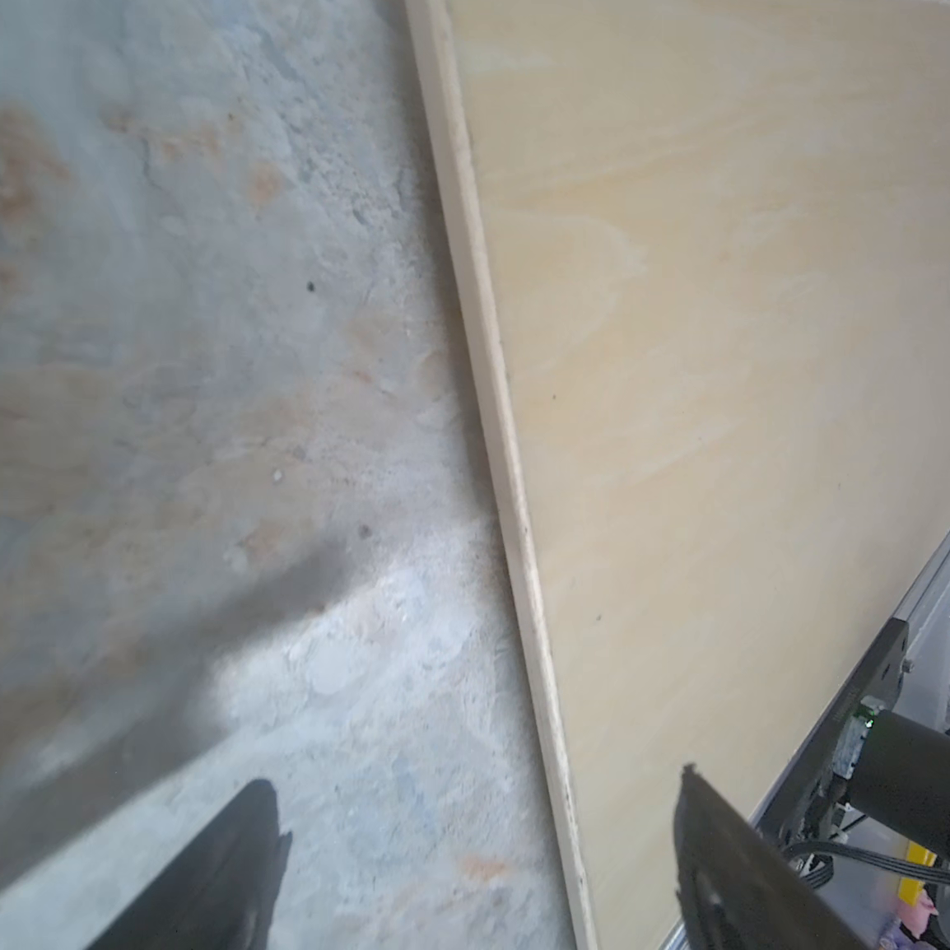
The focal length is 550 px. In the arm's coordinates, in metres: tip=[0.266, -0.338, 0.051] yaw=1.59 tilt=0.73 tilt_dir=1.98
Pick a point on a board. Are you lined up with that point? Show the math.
Board: pixel (731, 149)
Where the gripper would land if it went straight down: (379, 698)
Offset right in the image ≈ 0.110 m
Offset up in the image ≈ 0.121 m
Image right, in the arm's axes = (cos(yaw), sin(yaw)) = (cos(1.59), sin(1.59)) = (-0.019, 1.000)
Image up, in the arm's axes = (-sin(yaw), cos(yaw)) = (-1.000, -0.019)
Move = offset right · image right + offset up · image up = 0.110 · (-0.019, 1.000) + 0.121 · (-1.000, -0.019) = (-0.123, 0.108) m
Target = tip + move = (0.266, -0.338) + (-0.123, 0.108) = (0.143, -0.230) m
Length of the move = √((-0.123)² + 0.108²) = 0.164 m
Lined up (within 0.02 m)? 0.164 ≥ 0.02, so no
